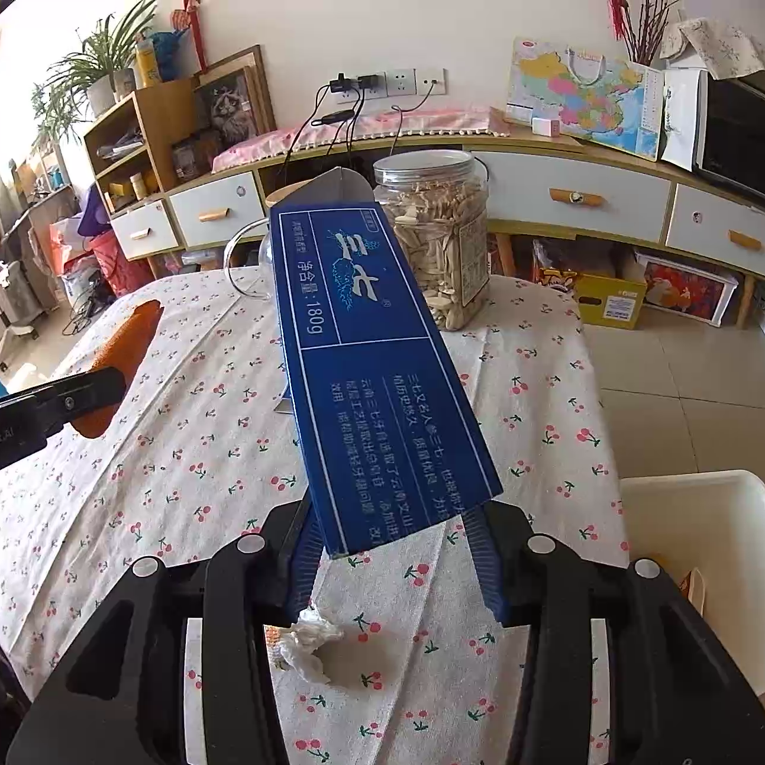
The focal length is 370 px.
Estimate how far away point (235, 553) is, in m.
0.069
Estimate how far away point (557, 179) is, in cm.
64.8
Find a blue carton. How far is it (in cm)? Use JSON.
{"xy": [375, 379], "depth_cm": 8.6}
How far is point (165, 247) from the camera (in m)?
1.033
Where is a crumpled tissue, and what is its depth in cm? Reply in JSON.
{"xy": [307, 645], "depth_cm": 14.2}
